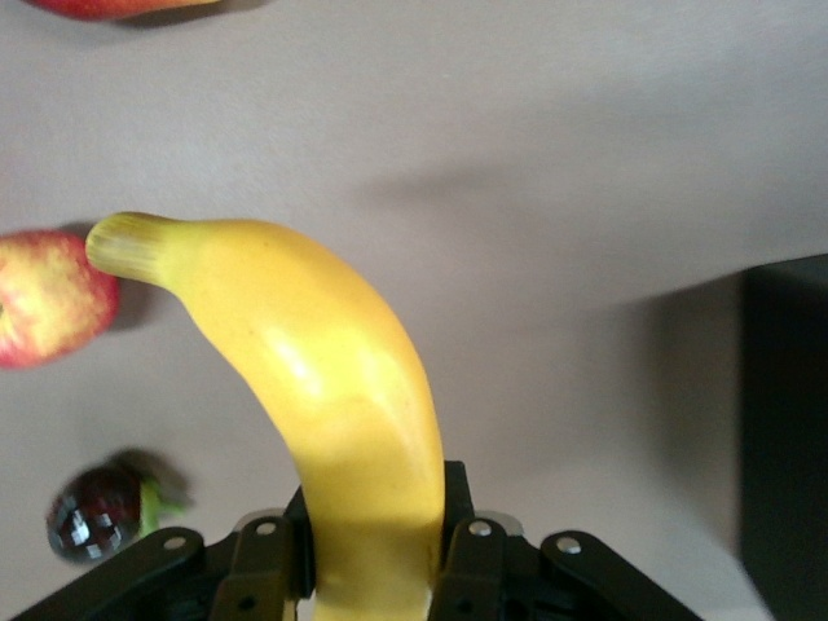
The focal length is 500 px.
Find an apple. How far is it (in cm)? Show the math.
Location: (58, 303)
Opposite edges: (59, 230), (59, 356)
Size in the image = 356 − 230 = 126 px
Actual size ≈ 6.5 cm
Distance from the camera = focal length × actual size / size in the image = 500 × 6.5 / 126 = 25.8 cm
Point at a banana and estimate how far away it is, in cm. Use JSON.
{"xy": [315, 342], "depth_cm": 11.4}
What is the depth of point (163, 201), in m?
0.284
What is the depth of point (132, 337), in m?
0.312
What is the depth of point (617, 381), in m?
0.309
